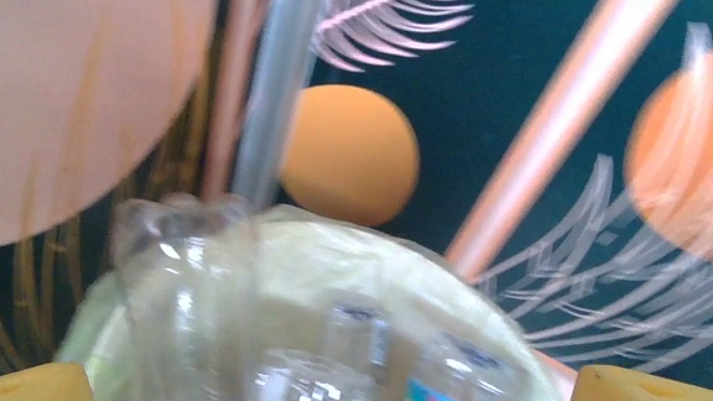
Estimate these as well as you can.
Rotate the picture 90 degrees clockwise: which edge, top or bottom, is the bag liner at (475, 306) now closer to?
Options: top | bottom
bottom
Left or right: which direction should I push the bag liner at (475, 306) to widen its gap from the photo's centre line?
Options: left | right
right
